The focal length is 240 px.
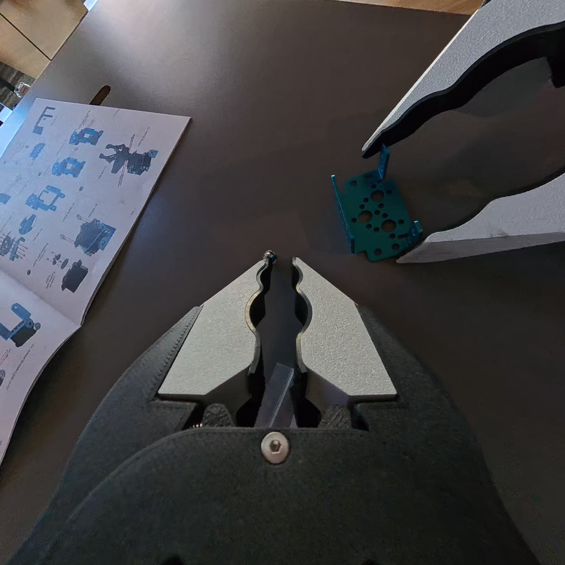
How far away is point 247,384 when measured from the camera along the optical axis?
0.07m

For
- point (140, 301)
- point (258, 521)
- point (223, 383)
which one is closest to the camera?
point (258, 521)

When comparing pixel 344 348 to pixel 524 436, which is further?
pixel 524 436

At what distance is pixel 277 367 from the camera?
14.3 centimetres

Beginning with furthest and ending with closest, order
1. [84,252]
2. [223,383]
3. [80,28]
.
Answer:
1. [80,28]
2. [84,252]
3. [223,383]

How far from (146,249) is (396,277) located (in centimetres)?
19.2

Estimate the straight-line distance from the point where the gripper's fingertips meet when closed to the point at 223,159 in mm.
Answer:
109

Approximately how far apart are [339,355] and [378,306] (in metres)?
0.07

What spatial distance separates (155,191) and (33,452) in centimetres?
22.7

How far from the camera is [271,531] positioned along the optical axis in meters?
0.04

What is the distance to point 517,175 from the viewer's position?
0.427 ft

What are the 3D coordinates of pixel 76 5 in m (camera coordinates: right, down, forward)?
(-1.506, -2.024, 1.731)

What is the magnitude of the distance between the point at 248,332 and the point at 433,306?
0.336ft

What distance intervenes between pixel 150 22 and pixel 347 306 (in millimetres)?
417

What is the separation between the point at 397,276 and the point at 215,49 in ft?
0.93

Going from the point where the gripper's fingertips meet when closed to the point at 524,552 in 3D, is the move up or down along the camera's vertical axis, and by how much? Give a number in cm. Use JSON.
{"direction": "down", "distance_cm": 6.0}

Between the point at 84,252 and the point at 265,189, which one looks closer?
the point at 265,189

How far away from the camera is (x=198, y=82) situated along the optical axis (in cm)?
23.0

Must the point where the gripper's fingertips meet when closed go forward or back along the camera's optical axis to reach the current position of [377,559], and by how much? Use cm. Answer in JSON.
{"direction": "back", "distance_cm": 11.6}

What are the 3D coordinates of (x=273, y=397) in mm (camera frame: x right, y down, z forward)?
(-5, 68, 139)

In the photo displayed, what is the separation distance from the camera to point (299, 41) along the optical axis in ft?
0.67

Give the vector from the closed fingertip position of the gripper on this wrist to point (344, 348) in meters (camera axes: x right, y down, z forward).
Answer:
(0.021, 0.036, -0.076)

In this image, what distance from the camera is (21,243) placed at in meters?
0.25

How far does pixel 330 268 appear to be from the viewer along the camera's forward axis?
0.488ft

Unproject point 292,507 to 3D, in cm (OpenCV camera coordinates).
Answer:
(0.2, 4.0, 4.2)

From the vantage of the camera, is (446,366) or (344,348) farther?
(446,366)

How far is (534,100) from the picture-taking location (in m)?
0.14
